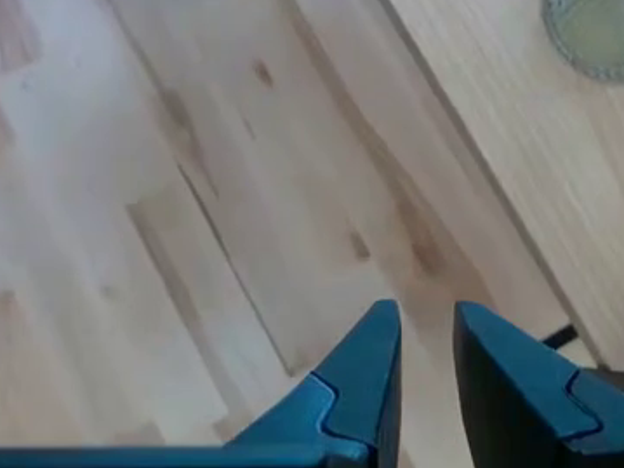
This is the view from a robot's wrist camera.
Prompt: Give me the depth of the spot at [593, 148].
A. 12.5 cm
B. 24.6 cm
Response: B. 24.6 cm

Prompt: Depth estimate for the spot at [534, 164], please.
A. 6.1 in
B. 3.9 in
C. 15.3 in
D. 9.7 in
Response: D. 9.7 in

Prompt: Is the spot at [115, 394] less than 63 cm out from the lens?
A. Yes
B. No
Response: A. Yes

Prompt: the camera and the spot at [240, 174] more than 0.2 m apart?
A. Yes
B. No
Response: A. Yes

